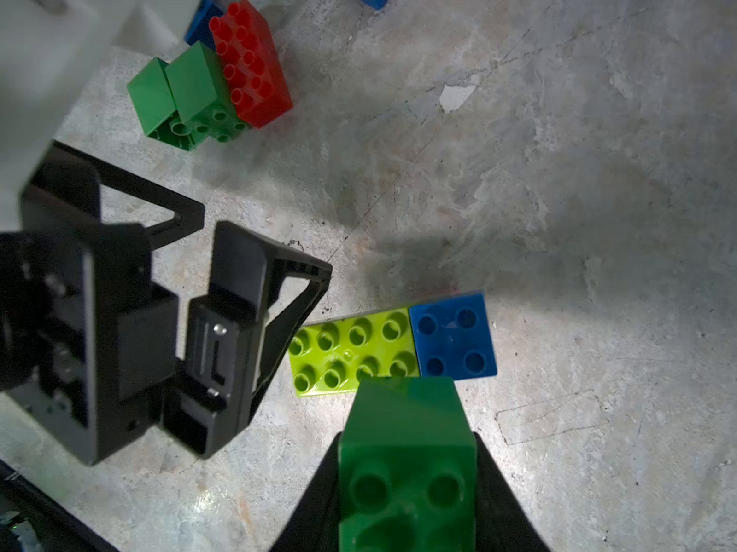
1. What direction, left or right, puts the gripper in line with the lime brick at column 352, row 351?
left
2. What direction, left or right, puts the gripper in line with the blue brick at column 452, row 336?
right
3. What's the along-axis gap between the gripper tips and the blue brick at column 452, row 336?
0.043m
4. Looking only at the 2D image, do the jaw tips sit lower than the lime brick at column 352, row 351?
yes
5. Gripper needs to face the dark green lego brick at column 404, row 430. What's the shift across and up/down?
right 0.000m; up 0.022m
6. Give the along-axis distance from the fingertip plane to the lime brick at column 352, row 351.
0.052m
